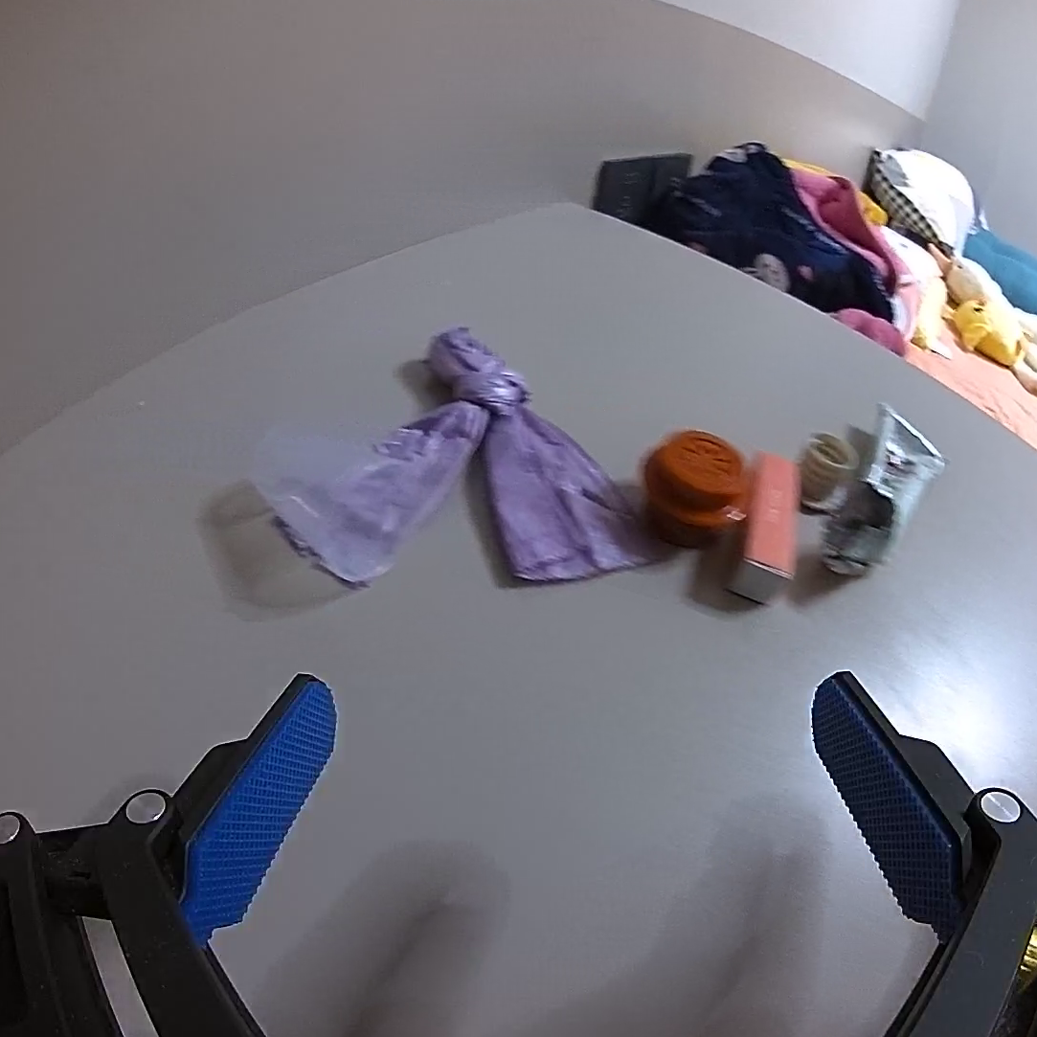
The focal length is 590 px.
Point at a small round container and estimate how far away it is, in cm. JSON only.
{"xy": [693, 476], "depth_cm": 21.5}
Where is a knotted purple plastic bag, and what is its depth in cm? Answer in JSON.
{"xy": [565, 523], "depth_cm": 22.4}
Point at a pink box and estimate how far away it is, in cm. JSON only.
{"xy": [767, 562], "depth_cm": 20.9}
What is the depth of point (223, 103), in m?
0.205
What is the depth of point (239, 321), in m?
0.300
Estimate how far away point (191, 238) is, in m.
0.245
